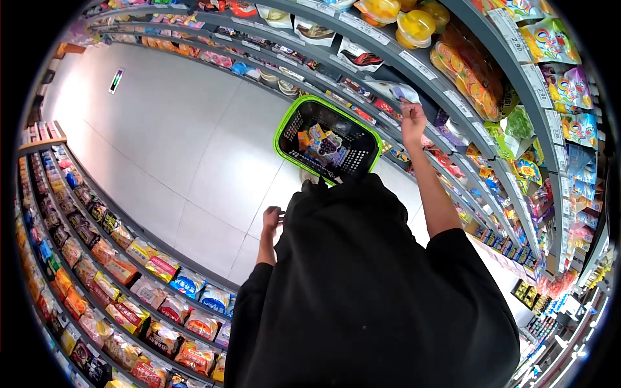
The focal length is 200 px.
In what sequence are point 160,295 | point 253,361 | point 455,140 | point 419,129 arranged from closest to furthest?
point 253,361 < point 419,129 < point 455,140 < point 160,295

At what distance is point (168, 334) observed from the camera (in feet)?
2.578

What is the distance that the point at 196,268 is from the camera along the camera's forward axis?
1.478m

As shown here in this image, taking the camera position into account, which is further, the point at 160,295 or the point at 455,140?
the point at 160,295

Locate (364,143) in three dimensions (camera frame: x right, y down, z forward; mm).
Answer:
(332, -422, 1339)

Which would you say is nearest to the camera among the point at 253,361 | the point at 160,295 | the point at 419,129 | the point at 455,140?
the point at 253,361

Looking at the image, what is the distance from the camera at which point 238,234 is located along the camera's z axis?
58.52 inches

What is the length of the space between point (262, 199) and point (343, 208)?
43.78 inches

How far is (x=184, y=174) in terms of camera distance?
4.298ft

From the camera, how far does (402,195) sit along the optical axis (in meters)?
1.574

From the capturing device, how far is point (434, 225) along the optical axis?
36.5 cm

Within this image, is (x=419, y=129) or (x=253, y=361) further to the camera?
(x=419, y=129)

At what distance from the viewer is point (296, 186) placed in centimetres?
142.2

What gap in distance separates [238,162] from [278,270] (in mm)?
1187

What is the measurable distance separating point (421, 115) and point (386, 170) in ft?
3.606

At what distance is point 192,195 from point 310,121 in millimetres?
1080

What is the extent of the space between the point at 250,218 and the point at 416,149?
1.311m

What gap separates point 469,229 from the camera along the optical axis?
1696mm

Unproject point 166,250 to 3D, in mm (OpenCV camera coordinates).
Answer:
(-1388, 438, 1395)

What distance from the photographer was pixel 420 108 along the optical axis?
43.2cm

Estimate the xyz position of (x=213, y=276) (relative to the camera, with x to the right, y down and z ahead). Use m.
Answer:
(-0.920, 0.656, 1.507)

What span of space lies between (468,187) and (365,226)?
954 millimetres
